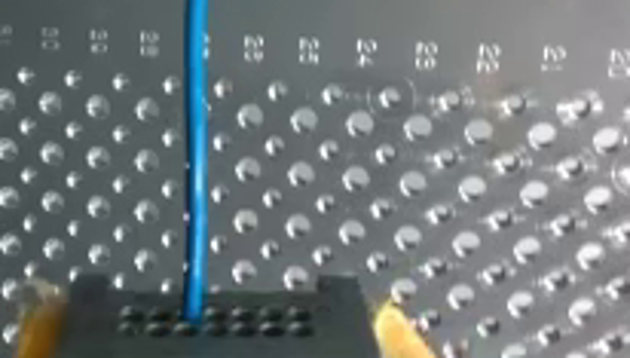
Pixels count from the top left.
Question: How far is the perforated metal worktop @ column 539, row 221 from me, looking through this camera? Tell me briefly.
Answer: 0.326 metres.

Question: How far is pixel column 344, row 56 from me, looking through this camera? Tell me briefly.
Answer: 0.326 metres.

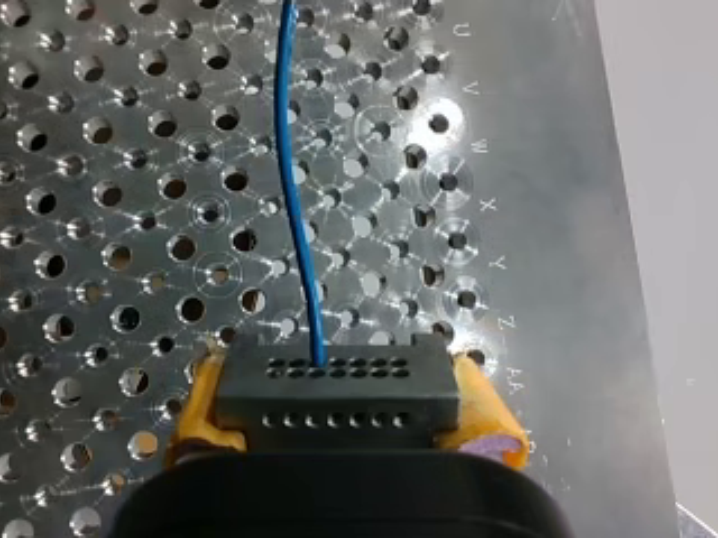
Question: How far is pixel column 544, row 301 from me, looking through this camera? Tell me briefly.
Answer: 0.232 metres.

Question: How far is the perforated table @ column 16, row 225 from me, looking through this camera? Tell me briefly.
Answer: 0.206 metres.

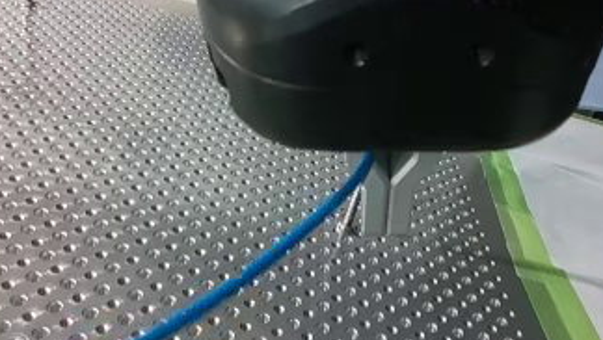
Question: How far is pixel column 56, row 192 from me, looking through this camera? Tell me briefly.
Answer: 0.424 metres.

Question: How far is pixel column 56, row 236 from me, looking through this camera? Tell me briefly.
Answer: 0.390 metres.

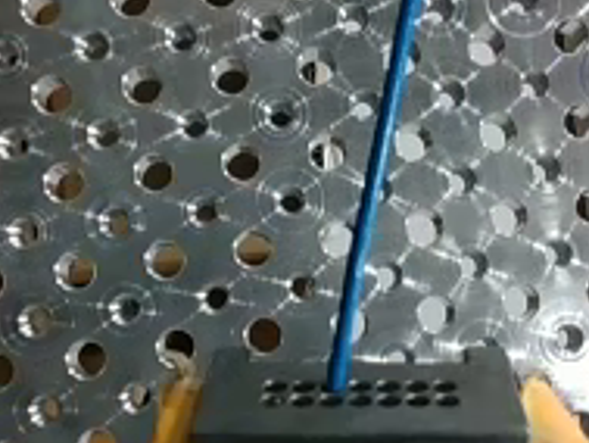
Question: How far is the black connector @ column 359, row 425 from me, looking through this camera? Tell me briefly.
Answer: 0.117 metres.

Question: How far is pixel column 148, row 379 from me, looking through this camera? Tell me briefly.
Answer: 0.211 metres.

